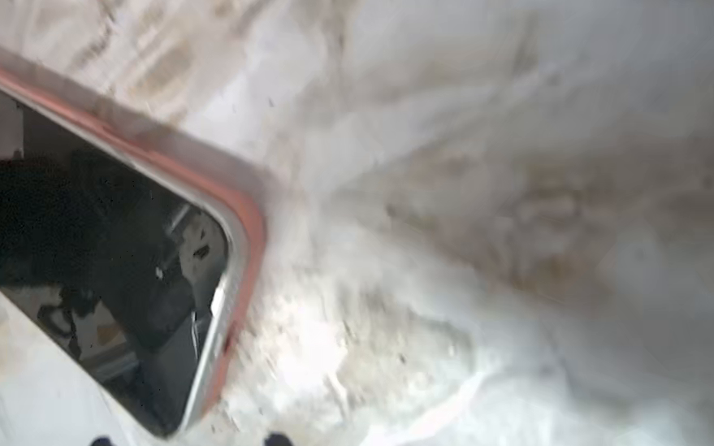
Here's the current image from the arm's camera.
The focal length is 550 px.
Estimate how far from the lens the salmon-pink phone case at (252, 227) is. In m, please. About 0.151m
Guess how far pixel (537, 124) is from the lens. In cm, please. About 13.3cm
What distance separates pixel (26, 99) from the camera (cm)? About 16.3cm
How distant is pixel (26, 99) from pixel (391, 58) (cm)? About 12.2cm
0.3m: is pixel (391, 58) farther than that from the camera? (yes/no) No
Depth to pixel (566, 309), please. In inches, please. About 5.5in
